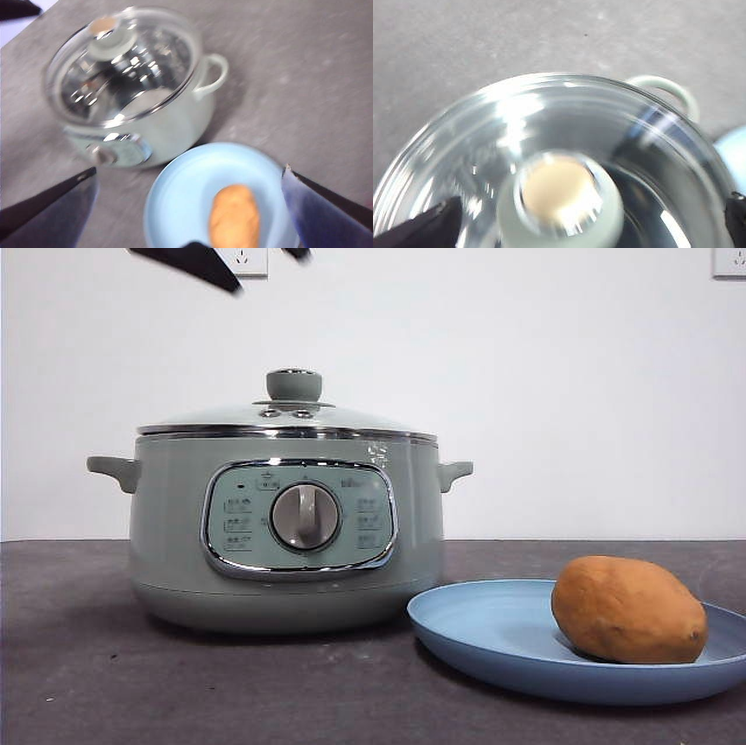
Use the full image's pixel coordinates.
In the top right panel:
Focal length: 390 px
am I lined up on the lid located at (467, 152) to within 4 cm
No
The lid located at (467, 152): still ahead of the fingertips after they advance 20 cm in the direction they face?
No
